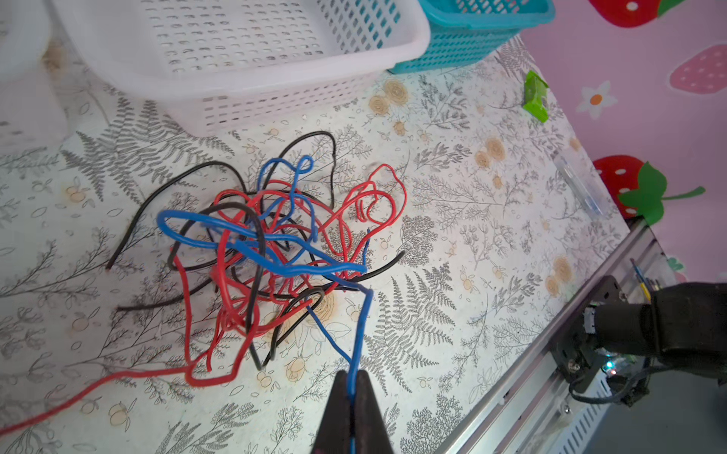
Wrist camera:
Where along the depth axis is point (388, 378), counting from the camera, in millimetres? 254 mm
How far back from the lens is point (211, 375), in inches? 8.1 in
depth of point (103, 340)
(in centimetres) 18.7 cm
